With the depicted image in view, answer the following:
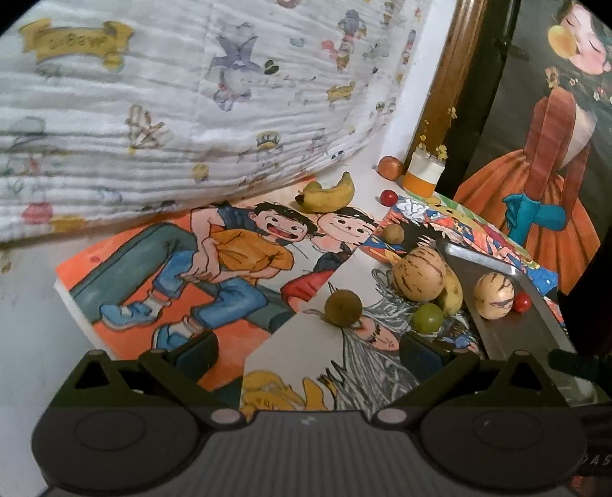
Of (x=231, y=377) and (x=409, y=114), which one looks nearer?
(x=231, y=377)

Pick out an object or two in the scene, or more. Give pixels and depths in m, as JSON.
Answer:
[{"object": "kiwi", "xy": [342, 307], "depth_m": 0.197}, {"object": "small brown fruit", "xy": [393, 232], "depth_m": 0.347}]

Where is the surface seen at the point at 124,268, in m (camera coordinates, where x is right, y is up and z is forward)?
(-0.135, -0.002, 0.177)

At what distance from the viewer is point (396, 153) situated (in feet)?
2.33

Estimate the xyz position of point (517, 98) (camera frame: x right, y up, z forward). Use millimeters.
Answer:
(671, 536, 605)

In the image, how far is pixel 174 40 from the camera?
0.12 meters

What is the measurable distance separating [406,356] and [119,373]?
4.77 inches

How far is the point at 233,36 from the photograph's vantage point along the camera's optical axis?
0.15 metres

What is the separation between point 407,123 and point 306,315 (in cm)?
66.9

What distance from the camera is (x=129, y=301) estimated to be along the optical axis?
0.16 metres

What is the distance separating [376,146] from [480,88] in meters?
0.47

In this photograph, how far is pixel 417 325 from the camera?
0.22 meters

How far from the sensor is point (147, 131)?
0.492ft

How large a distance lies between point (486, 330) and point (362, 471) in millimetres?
259

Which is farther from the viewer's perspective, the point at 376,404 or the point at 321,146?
the point at 321,146

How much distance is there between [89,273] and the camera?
158mm

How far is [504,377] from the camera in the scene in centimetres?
6.6
